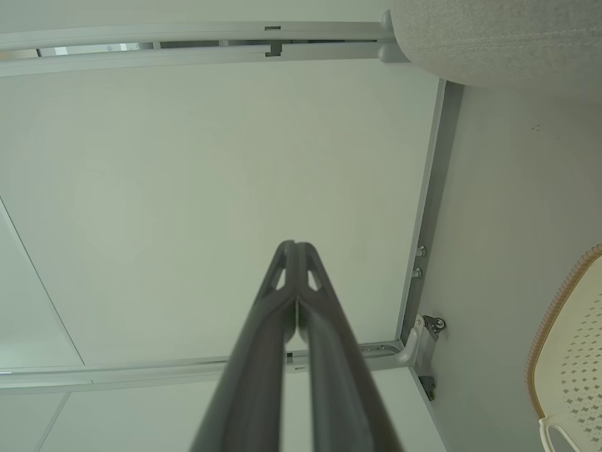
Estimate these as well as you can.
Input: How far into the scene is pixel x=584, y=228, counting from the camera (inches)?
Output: About 20.0 in.
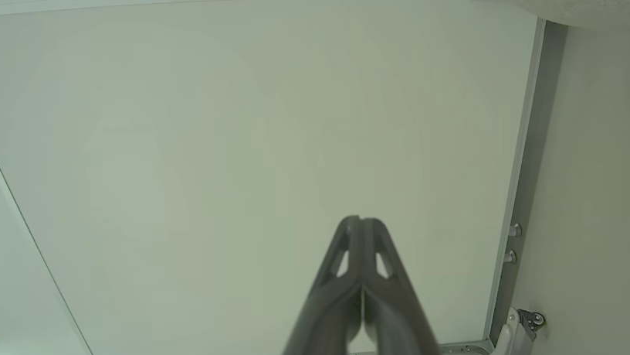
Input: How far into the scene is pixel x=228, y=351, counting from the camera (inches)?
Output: About 43.3 in.
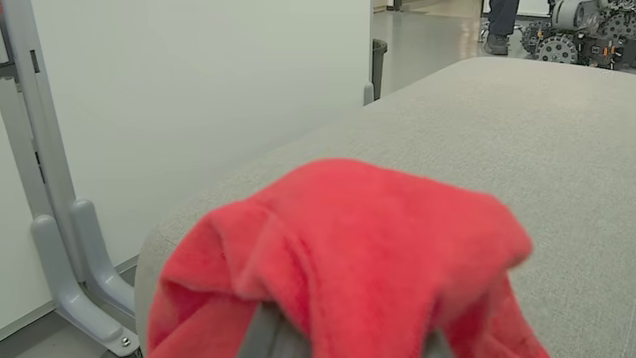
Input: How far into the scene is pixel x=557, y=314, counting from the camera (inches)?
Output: About 16.2 in.
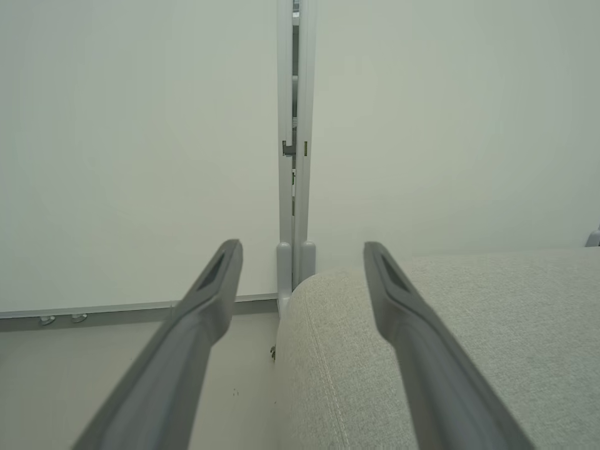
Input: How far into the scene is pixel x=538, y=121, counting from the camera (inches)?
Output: About 31.3 in.
